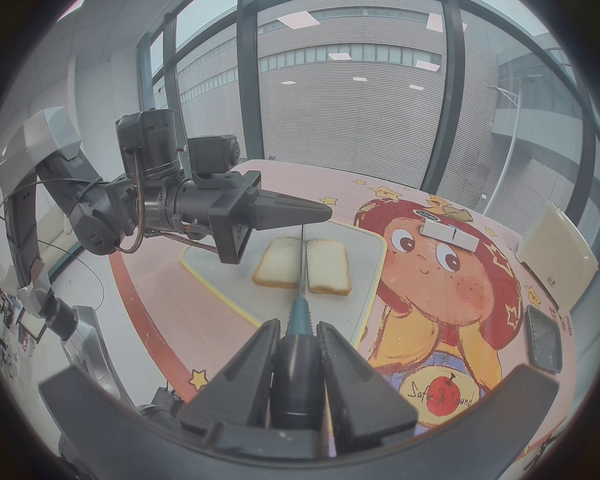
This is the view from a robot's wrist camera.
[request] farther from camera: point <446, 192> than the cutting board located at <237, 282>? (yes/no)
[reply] Yes
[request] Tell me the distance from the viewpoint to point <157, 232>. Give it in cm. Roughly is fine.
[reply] Approximately 14 centimetres
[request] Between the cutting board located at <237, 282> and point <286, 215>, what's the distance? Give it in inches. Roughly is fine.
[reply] Approximately 4 inches
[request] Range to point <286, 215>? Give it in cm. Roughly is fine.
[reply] Approximately 15 centimetres
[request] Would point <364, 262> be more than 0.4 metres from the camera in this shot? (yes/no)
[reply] No
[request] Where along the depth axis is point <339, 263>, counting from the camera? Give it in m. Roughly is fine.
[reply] Approximately 0.19 metres
